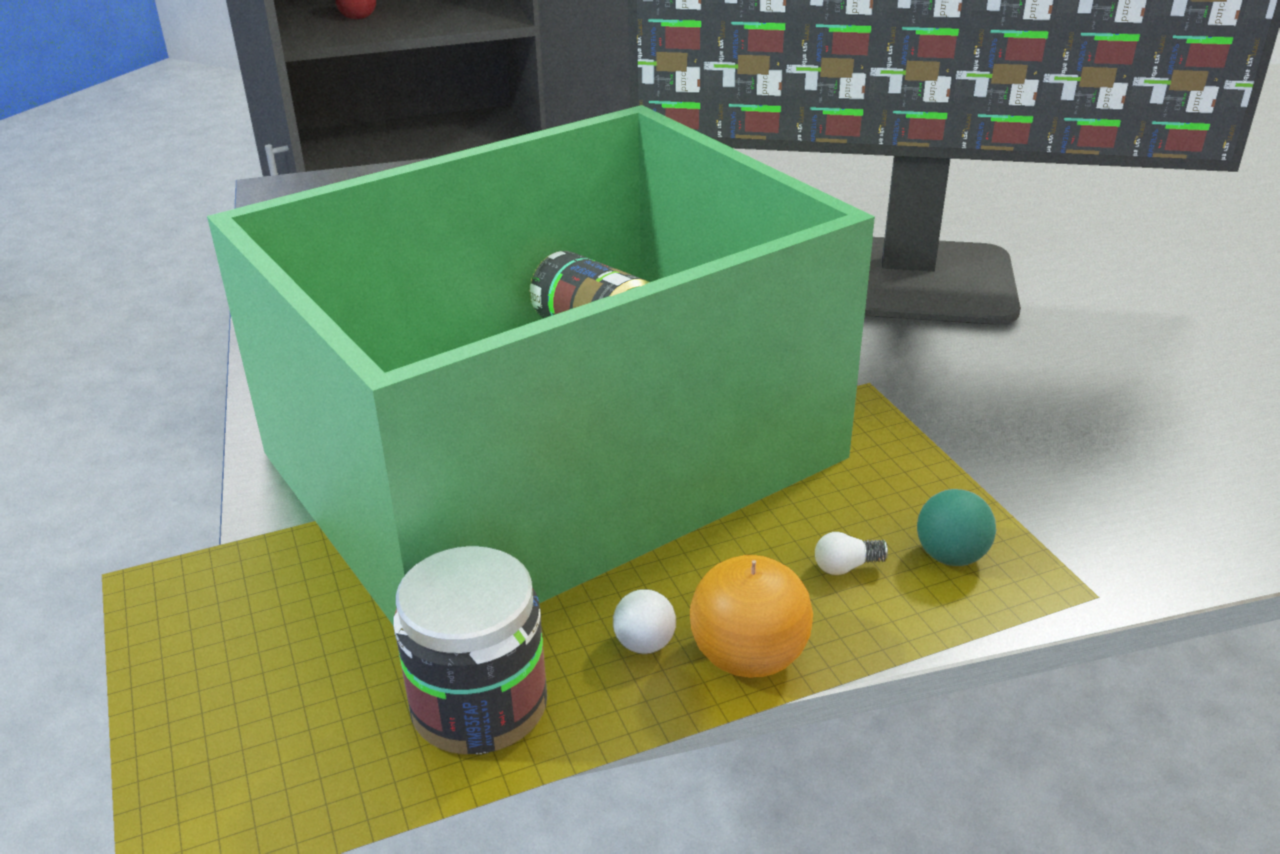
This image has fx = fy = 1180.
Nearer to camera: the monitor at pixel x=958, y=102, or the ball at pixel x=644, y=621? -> The ball.
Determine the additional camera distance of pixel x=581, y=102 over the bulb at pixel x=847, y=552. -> 1327 mm.
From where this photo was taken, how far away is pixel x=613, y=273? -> 994 mm.
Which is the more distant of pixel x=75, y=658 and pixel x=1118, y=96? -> Pixel x=75, y=658.
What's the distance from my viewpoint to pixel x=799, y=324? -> 875 mm.
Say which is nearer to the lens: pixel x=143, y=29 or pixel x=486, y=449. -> Pixel x=486, y=449.
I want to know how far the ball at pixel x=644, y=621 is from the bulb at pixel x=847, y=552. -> 168 mm.
